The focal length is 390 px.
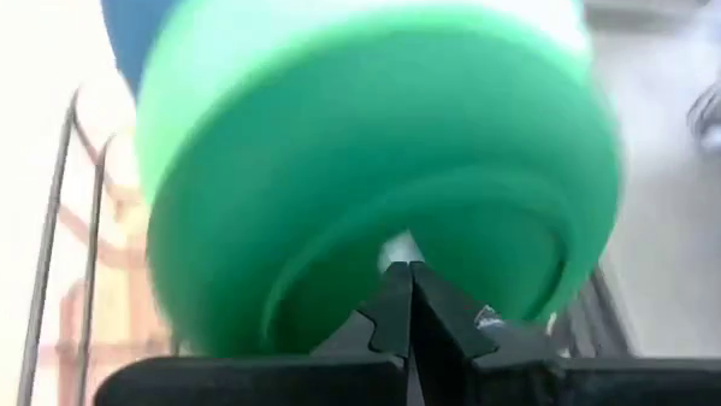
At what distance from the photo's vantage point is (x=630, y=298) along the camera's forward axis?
1410mm

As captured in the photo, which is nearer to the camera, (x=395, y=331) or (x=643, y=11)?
(x=395, y=331)

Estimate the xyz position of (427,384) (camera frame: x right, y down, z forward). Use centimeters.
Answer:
(1.4, 3.9, 8.2)

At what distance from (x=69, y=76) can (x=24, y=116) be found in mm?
47

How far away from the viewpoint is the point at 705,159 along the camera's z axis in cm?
179.4

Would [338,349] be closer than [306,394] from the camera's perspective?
No

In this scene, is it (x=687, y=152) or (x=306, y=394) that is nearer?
(x=306, y=394)

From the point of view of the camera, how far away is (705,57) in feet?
6.75

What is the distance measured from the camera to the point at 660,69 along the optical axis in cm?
192.4

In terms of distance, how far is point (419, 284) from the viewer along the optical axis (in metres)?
0.09

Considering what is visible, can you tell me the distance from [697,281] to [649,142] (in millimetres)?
618

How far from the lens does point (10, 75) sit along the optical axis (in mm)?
311

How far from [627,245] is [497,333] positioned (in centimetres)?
176.0

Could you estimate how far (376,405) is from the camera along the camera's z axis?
0.04 metres

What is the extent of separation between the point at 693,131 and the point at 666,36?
1.852 feet

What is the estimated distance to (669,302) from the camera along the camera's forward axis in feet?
4.77

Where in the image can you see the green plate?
[379,183]

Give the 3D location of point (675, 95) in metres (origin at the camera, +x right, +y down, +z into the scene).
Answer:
(1.542, -0.524, 1.888)
